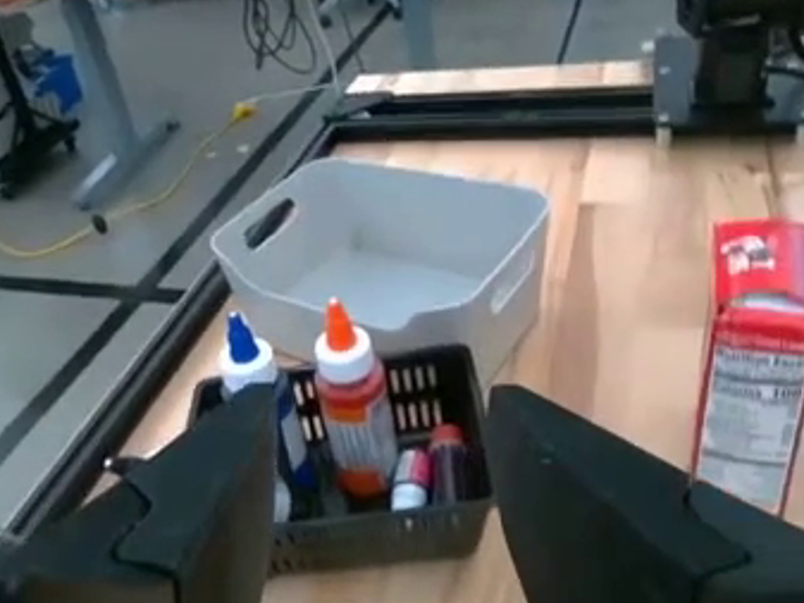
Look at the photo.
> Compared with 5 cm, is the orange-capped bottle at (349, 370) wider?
No.
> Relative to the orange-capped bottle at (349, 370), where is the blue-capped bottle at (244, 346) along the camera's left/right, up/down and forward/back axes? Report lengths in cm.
5.0 cm left, 1.1 cm up and 0.5 cm forward.
